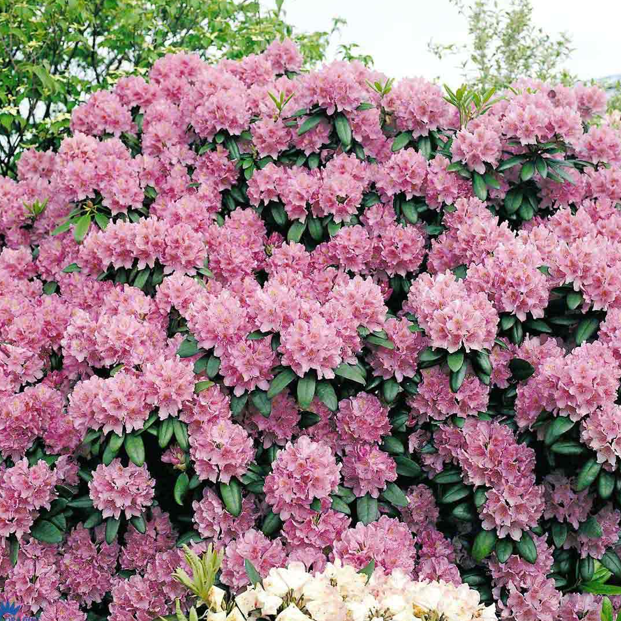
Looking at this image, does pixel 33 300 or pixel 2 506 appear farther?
pixel 33 300

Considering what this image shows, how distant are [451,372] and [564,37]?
4016 millimetres

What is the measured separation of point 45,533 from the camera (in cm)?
243

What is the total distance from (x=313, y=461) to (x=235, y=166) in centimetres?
126

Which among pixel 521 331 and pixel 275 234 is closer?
pixel 521 331

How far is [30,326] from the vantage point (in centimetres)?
274

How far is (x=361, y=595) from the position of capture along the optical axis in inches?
70.4

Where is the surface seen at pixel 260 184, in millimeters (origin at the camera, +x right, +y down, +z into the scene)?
(-183, -460, 2760)

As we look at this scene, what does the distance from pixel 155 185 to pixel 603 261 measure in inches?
66.4

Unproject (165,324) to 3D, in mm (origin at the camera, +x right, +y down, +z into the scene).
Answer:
(-487, 48, 2552)

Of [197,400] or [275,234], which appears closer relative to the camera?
[197,400]

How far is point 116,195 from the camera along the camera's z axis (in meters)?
2.83

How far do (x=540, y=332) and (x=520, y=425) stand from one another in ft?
1.24

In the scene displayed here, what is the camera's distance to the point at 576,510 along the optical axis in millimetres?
2253

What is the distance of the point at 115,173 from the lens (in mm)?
2857

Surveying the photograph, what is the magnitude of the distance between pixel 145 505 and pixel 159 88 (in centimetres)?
186

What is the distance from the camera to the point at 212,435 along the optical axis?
7.20 feet

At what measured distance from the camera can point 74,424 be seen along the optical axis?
2.28m

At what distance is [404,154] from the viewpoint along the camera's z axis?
272cm

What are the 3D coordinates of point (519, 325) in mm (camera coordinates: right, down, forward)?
(651, 46, 2343)

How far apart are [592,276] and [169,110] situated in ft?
5.97
